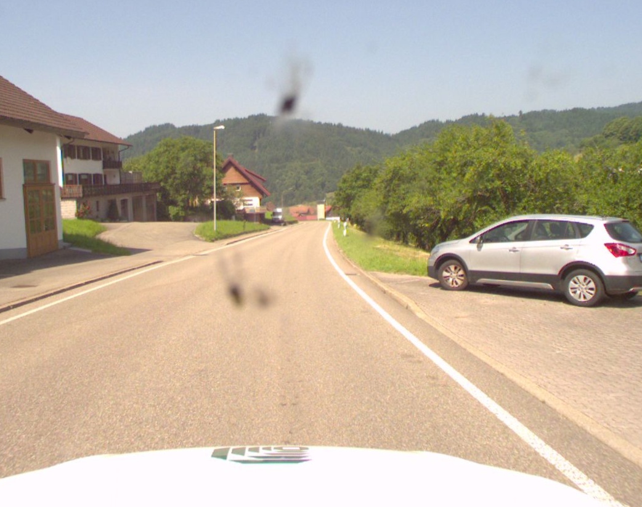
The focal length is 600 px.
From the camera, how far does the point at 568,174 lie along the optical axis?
2460 cm

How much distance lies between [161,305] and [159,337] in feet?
9.99

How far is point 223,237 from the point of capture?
1815 inches

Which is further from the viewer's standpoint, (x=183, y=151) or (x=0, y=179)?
(x=183, y=151)

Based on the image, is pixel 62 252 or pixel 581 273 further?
pixel 62 252

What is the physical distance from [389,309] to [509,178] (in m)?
15.0

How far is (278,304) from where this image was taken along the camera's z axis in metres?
10.9

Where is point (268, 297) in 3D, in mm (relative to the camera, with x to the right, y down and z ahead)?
(-1112, 857, 11949)

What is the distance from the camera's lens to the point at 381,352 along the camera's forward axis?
7128mm

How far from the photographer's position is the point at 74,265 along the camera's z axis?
64.9ft

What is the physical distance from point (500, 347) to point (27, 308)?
8.12 m

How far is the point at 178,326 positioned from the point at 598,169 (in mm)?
25454

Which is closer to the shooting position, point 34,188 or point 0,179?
point 0,179

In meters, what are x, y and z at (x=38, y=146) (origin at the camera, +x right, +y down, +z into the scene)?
(-11.77, -4.37, 23.30)

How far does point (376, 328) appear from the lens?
28.7 feet

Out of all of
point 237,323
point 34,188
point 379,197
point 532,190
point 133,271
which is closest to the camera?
point 237,323

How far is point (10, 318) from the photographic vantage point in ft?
30.8

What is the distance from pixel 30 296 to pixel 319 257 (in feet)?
43.2

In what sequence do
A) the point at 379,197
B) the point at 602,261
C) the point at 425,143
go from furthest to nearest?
the point at 379,197, the point at 425,143, the point at 602,261

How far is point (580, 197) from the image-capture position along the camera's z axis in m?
23.6

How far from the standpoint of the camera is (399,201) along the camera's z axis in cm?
2893

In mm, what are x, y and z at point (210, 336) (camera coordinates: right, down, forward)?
(-1534, 1092, 8007)

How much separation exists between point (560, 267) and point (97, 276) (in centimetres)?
1146
